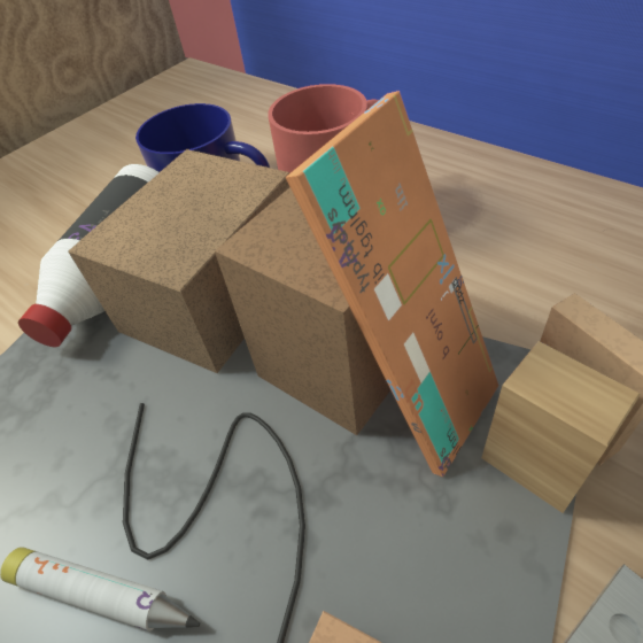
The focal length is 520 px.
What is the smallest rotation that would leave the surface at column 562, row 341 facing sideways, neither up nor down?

0 deg

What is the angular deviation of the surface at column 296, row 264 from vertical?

90 deg

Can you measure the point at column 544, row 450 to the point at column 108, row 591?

21.7 centimetres

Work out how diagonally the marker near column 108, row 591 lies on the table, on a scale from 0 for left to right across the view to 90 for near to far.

16 deg

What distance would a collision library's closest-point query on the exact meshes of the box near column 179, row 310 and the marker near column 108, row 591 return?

13.1 centimetres

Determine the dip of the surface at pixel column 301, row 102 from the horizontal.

90 deg

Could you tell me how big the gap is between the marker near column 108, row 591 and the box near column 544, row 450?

16.6 centimetres

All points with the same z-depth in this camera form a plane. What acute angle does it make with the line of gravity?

49 deg

